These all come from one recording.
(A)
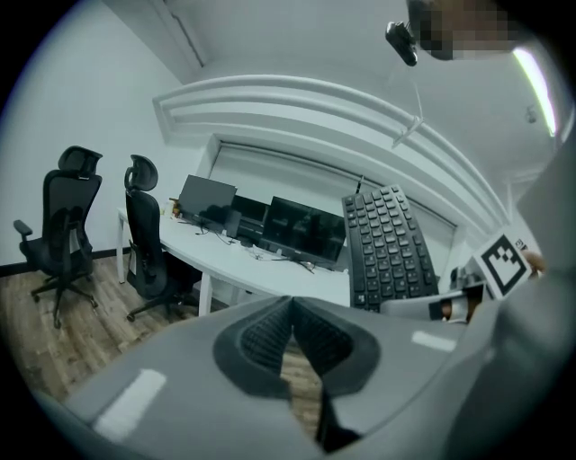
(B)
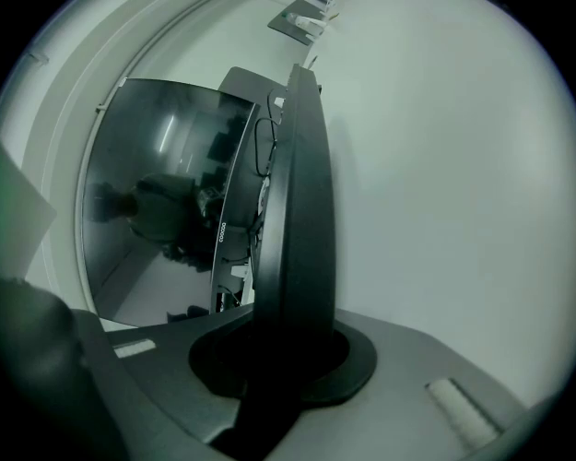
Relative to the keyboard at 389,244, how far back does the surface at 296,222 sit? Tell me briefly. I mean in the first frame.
By about 32 inches.
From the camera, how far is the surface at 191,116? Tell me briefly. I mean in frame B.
Maybe 8 inches.
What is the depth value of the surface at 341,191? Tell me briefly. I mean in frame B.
Roughly 6 inches from the viewpoint.
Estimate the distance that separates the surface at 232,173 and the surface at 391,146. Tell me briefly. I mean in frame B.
Looks like 11 inches.
